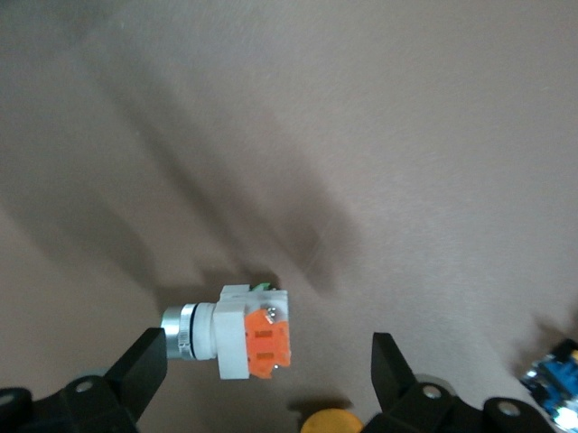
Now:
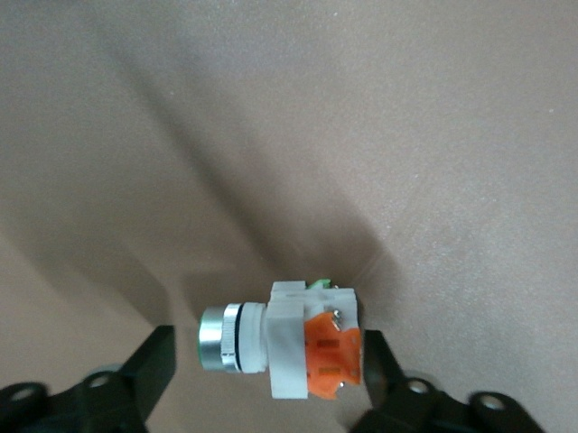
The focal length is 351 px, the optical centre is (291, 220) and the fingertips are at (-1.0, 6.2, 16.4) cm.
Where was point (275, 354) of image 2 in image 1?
[221, 344]
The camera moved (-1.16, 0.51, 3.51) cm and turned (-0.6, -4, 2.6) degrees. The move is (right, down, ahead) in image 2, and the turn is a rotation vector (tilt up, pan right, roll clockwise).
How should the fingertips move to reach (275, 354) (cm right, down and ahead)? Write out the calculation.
Same point in image 1: (221, 344)
Lens distortion: small
Corrected for the turn = (221, 344) rotated by (0.6, 4, -2.6) degrees = (252, 341)
Disparity in x = 252 - 275 = -23 px
Pixels from centre = 252 - 291 = -39 px
Depth = (focal length · move right - pixels from centre · move ahead) / disparity = (351 · (-1.16) - (-39) · 3.51) / (-23) = (-407.16 - (-136.89)) / (-23) = -270.27 / (-23) = 11.8 cm
Right of the camera = (x - centre x) · depth / focal length = (275 - 291) · 11.8 / 351 = -0.5 cm
Down from the camera = (y - centre y) · depth / focal length = (354 - 220) · 11.8 / 351 = 4.5 cm
From the fingertips = (right, down, depth) - fingertips = (-0.5, 4.5, 11.8) - (-1.0, 6.2, 16.4) = (0.5, -1.7, -4.6) cm
Between the fingers? no
